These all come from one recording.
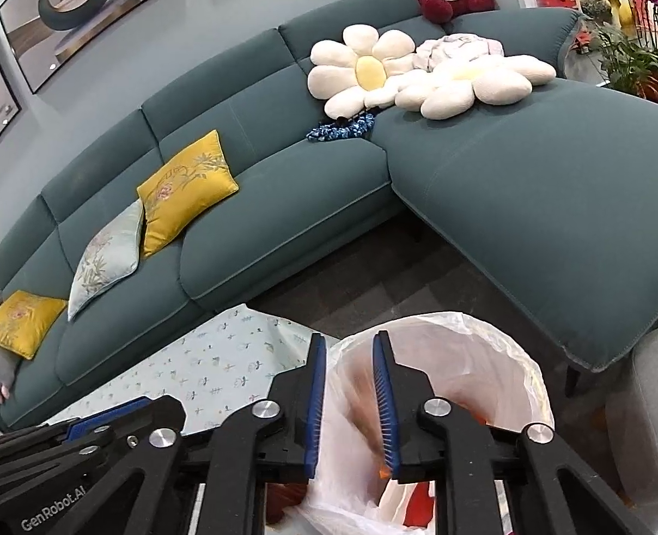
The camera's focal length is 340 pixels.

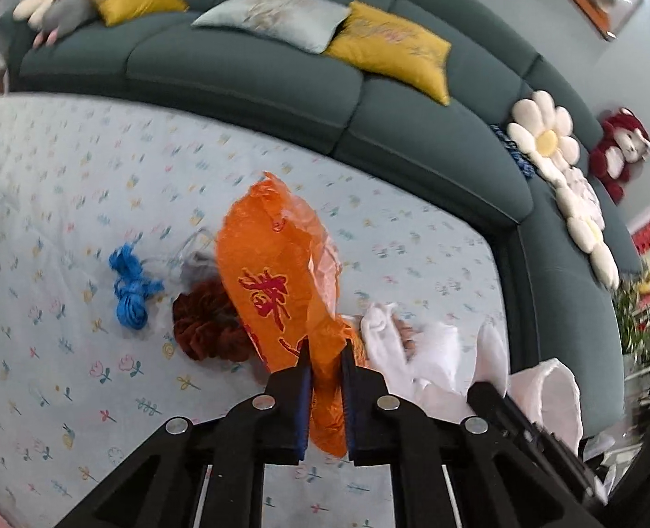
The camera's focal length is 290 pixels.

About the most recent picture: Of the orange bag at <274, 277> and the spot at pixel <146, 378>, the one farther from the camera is the spot at pixel <146, 378>.
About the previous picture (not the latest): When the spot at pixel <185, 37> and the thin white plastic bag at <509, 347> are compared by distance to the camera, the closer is the thin white plastic bag at <509, 347>.
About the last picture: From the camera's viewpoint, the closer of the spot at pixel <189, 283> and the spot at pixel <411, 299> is the spot at pixel <189, 283>.
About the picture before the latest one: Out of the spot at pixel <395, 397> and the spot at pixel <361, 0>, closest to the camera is the spot at pixel <395, 397>.
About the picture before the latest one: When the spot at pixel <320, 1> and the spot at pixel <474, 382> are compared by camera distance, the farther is the spot at pixel <320, 1>.
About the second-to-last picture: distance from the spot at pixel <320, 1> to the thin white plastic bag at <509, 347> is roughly 169.5 centimeters
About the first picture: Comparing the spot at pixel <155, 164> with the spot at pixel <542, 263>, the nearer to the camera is the spot at pixel <542, 263>.
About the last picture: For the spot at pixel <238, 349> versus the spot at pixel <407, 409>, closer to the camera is the spot at pixel <407, 409>.
